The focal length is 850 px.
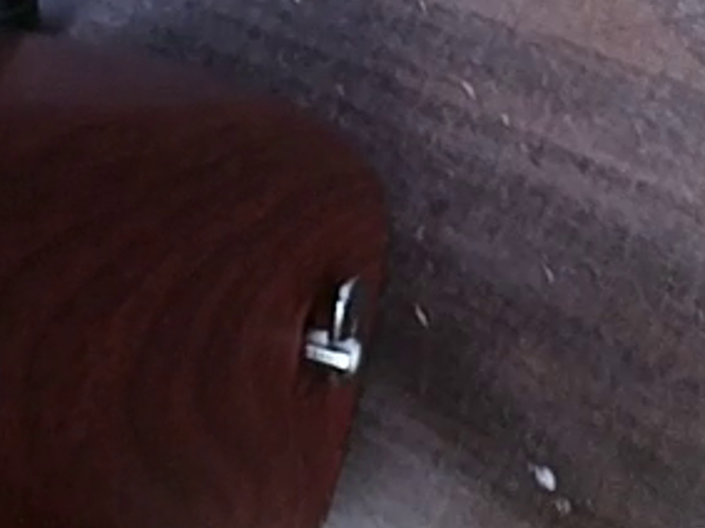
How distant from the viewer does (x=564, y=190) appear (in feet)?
0.53

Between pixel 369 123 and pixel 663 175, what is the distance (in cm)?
6.0

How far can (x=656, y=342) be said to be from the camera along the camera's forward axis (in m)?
0.16

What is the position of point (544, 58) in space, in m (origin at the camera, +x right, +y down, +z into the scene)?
(0.039, -0.040, 0.164)

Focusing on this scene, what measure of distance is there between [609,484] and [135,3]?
144 millimetres

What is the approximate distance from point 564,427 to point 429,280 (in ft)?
0.13

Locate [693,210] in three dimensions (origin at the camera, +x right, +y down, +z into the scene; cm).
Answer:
(6.7, -0.9, 15.7)

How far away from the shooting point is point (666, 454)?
15.5 cm

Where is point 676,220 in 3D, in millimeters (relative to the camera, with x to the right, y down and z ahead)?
(63, -7, 158)

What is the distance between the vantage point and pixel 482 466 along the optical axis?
0.530 feet

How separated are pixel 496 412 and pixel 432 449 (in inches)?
0.57

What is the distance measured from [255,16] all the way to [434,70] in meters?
0.04

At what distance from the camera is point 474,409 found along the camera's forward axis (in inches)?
6.40

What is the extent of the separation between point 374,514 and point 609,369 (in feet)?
0.17

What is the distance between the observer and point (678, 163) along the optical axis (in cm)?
15.9

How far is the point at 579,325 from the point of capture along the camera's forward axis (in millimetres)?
160

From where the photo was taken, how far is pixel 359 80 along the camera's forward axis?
6.72 inches

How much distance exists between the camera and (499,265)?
164mm
